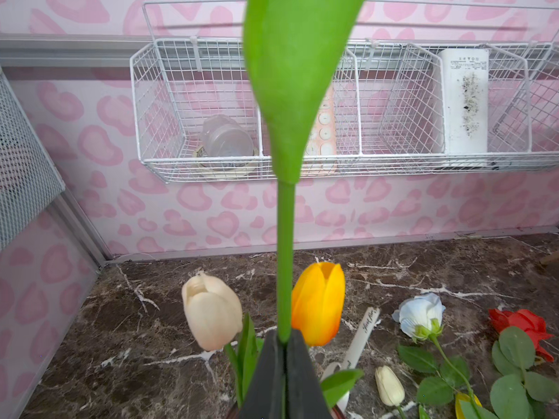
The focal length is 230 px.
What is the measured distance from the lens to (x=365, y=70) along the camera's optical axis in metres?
0.358

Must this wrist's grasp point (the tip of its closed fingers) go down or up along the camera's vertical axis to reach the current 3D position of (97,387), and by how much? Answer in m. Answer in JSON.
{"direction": "down", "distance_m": 0.206}

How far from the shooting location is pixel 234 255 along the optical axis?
21.51 inches

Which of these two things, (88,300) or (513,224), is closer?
(88,300)

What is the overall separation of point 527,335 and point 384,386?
24.5cm

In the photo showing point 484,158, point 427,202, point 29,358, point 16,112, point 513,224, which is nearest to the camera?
point 484,158

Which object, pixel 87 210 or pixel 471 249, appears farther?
pixel 471 249

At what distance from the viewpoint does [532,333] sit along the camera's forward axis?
36.6 cm

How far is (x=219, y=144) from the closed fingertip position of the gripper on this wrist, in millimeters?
242

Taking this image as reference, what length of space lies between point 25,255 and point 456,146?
0.688 metres

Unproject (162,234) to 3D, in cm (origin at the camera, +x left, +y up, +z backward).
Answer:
(25.8, -5.2, -52.3)

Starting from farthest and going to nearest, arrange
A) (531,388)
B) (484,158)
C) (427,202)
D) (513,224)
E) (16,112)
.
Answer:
(513,224) → (427,202) → (531,388) → (16,112) → (484,158)

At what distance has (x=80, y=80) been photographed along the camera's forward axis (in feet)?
1.125

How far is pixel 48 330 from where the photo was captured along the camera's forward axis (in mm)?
441

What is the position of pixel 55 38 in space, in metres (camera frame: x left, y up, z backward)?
(0.270, 0.194, -0.288)

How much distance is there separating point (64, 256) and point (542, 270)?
1.008 metres

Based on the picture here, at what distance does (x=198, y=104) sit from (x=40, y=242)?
1.218 ft

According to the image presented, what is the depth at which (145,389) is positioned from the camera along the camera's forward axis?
0.363 metres

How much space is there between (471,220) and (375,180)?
1.025 feet

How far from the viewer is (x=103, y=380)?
372mm

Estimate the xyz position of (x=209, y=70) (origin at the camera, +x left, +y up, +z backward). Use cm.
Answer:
(9.6, 17.8, -32.3)

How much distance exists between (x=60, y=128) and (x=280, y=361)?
1.629 feet

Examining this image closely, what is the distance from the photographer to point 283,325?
0.268ft

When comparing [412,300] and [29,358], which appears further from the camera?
[29,358]

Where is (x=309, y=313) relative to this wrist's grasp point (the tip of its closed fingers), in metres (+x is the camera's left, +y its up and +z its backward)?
(-0.014, -0.001, -0.028)

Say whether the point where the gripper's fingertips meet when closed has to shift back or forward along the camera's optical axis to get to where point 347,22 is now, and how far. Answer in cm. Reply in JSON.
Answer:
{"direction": "back", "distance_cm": 5.4}

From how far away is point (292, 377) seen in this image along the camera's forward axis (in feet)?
0.221
